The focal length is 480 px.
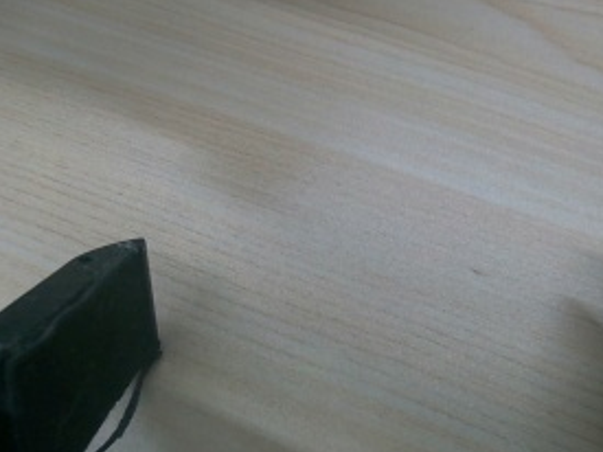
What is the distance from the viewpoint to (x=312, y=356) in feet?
0.314

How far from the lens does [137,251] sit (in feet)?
0.261

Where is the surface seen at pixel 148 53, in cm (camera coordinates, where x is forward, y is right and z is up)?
(13.8, -4.3, 4.9)

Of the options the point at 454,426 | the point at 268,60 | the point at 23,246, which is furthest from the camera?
the point at 268,60

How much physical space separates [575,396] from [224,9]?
0.445 ft

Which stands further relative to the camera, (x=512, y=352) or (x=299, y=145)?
(x=299, y=145)

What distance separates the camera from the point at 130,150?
0.122m

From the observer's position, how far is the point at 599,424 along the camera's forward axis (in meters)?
0.085

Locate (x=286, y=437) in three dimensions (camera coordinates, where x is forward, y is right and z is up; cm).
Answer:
(8.9, -0.3, -3.9)

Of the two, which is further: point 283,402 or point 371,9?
point 371,9

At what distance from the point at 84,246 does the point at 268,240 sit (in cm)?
4.1

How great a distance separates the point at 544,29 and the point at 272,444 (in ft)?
0.428

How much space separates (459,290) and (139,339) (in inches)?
2.48

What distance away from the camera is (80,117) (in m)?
0.128

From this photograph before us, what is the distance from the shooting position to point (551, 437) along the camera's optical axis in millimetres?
85

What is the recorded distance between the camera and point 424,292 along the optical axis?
100mm

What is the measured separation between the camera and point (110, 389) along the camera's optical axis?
0.238 ft

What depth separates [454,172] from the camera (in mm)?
112

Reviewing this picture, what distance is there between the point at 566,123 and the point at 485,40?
3.4cm

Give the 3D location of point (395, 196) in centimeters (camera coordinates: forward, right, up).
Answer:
(11.1, 2.2, 0.7)

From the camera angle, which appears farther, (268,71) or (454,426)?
(268,71)

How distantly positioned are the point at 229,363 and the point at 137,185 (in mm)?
49

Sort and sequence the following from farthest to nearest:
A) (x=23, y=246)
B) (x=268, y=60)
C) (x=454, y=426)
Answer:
(x=268, y=60), (x=23, y=246), (x=454, y=426)
